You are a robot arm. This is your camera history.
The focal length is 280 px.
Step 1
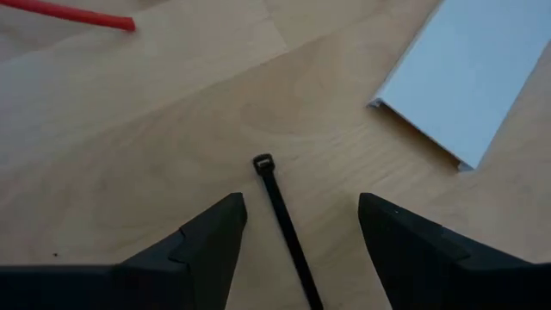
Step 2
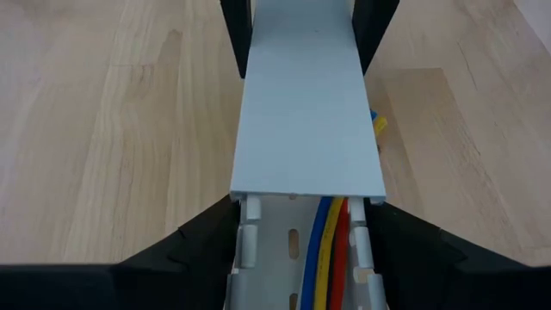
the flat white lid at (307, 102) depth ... 10.1 cm
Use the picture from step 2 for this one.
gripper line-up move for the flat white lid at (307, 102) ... Right 0.1 cm and up 3.9 cm
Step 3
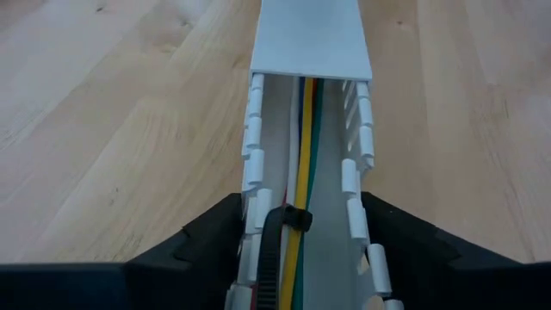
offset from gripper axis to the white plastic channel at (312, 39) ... Right 0.4 cm and up 6.2 cm
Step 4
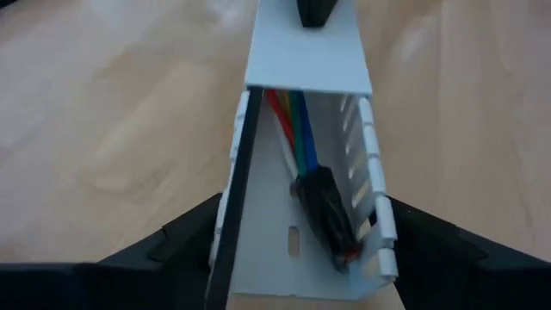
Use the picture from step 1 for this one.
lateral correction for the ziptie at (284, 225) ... Left 0.7 cm
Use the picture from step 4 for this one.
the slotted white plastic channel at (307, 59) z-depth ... 10.5 cm
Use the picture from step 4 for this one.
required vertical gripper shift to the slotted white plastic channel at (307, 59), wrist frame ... Up 5.4 cm
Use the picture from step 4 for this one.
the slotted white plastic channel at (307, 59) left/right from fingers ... Right 0.1 cm
